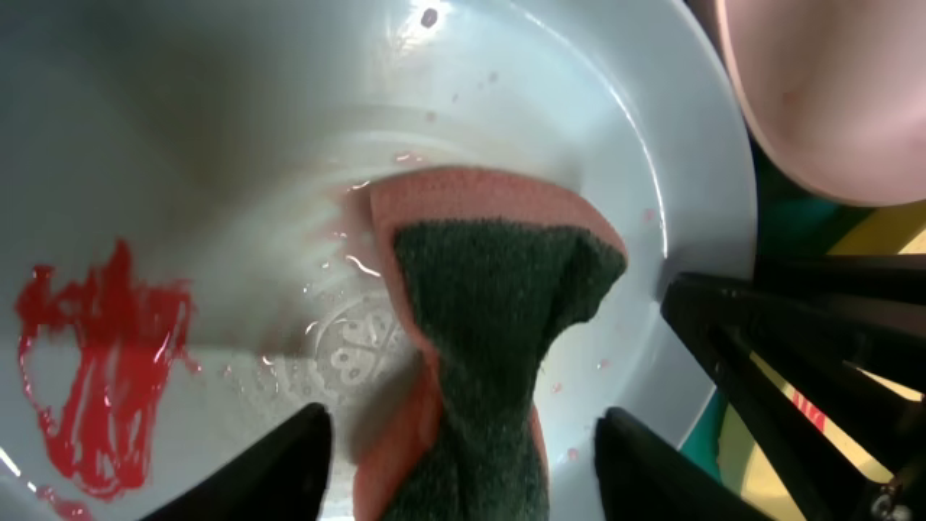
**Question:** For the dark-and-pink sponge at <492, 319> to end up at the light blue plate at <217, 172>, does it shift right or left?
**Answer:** left

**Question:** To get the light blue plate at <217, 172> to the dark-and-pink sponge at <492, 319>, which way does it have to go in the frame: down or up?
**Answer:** down

